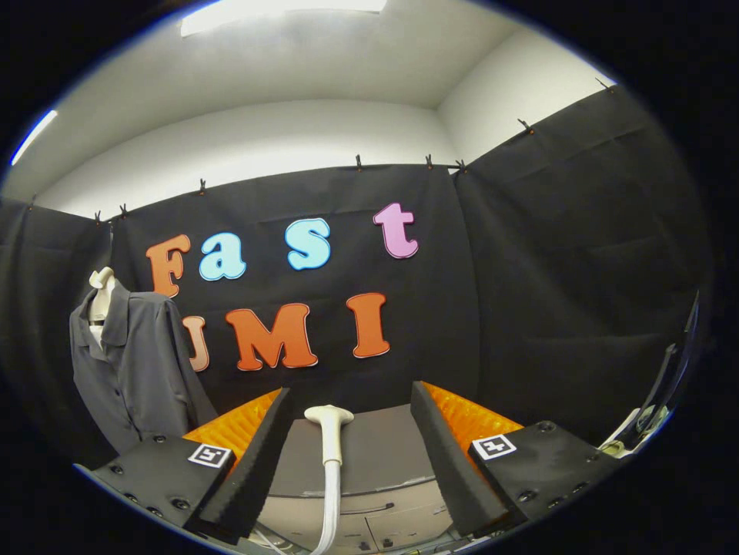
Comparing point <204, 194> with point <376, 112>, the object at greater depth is point <376, 112>.
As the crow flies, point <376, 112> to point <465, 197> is 49.0 inches.
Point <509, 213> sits 36.2 inches from the camera.
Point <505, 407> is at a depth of 36.9 inches.
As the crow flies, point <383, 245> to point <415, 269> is 7.6 inches.
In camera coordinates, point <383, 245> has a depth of 44.4 inches.
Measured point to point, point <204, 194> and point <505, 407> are 78.4 inches apart.
